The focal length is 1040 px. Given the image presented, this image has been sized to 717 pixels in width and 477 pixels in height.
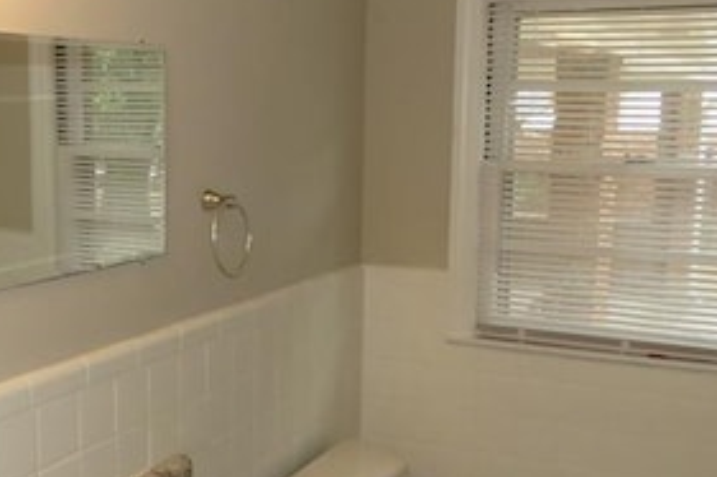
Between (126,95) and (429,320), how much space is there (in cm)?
138

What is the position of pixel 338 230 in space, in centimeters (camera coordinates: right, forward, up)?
(-6, 288, 2)

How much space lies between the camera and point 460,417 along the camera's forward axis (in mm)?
3014

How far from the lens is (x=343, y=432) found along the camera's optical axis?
301cm

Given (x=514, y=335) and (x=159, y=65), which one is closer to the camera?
(x=159, y=65)

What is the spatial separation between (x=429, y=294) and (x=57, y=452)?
4.84 feet

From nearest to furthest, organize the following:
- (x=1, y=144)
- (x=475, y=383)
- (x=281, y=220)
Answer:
(x=1, y=144)
(x=281, y=220)
(x=475, y=383)

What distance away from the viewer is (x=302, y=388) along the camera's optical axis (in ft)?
8.86

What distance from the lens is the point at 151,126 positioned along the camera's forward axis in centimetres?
197

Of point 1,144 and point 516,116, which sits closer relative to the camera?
point 1,144

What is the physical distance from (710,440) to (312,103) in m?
1.33

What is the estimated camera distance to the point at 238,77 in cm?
228

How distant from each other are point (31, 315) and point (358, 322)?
4.87 ft

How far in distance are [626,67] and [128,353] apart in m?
1.55

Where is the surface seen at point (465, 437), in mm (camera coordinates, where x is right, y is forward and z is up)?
(301, 3012, -571)

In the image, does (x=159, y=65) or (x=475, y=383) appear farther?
(x=475, y=383)

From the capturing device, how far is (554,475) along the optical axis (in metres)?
2.94

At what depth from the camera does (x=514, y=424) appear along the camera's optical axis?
9.72 feet

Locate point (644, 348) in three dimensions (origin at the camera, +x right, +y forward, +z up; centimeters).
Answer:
(74, 284, -29)

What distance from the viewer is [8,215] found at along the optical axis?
1.66 m

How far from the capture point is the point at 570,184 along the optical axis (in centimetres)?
286

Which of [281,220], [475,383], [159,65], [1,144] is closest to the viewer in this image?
[1,144]

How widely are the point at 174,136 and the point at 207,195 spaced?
173 millimetres
